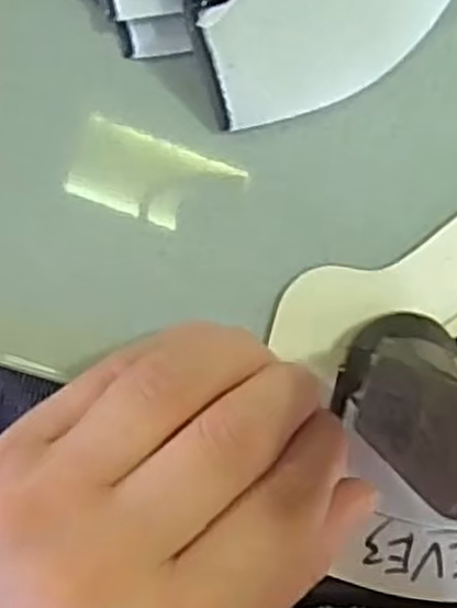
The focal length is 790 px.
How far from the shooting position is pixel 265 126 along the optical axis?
214 millimetres

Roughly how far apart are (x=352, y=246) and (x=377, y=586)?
3.77 inches

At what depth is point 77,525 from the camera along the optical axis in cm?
17.1

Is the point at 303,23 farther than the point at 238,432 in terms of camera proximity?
Yes

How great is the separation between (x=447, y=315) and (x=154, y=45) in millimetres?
109

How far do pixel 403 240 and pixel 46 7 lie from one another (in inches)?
4.54

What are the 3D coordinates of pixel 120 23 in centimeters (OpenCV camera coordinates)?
(-2.9, -7.5, 21.0)

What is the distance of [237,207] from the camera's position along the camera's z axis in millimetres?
215

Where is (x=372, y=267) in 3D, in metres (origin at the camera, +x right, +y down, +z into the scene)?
(0.040, -0.010, 0.216)

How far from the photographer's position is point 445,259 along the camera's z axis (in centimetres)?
21.4

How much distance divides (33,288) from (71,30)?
2.76 inches

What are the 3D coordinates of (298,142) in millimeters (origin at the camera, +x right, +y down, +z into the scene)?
(19, -45, 214)

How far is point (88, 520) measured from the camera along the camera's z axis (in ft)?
0.560

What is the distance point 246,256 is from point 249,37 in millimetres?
58

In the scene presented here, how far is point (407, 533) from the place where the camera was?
0.221m

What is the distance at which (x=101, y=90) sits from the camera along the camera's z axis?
21.3 centimetres

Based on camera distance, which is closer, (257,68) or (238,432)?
(238,432)

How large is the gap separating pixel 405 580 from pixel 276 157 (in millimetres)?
124

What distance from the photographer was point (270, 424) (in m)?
0.176

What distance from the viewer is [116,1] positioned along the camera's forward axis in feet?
0.672
